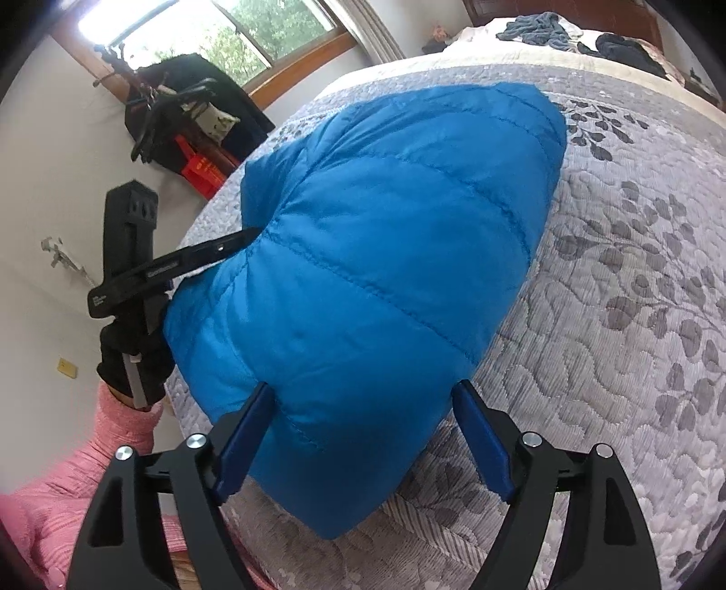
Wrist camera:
> As seen in the photo, which lies farther from the camera: the spot at column 579, row 294 or the spot at column 344, row 496?
(1) the spot at column 579, row 294 (2) the spot at column 344, row 496
1
> I want the depth gap: how far behind the spot at column 316, row 467 is the spot at column 310, row 77?
(1) 2046 mm (2) 1206 mm
2
> How much farther from the viewer is the spot at column 300, row 83 than the spot at column 149, row 196?
(1) 3349 mm (2) 1113 mm (3) 1931 mm
2
